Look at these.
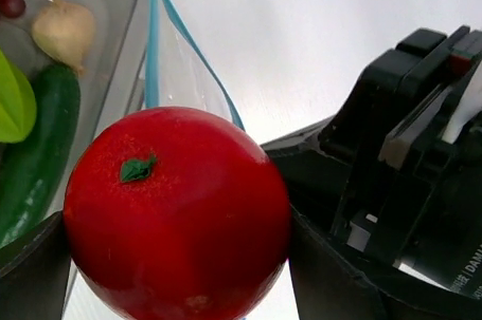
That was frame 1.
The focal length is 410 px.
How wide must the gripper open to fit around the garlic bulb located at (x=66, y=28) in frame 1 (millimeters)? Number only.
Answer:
42
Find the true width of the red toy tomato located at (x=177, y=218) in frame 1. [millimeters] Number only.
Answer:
72
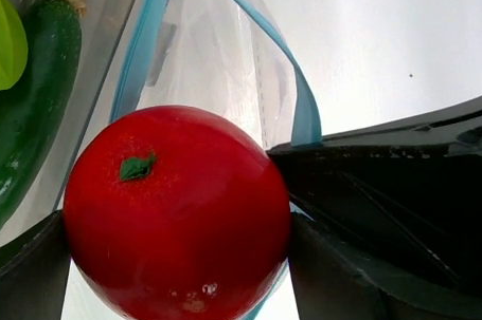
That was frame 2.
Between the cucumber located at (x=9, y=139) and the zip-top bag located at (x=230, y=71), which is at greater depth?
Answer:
zip-top bag
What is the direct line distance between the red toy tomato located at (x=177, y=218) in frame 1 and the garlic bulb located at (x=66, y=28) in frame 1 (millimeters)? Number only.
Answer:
225
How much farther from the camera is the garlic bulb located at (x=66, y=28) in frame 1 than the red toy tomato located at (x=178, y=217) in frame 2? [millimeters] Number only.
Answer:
176
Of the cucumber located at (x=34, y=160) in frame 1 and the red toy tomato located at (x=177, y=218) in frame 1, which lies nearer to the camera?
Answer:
red toy tomato
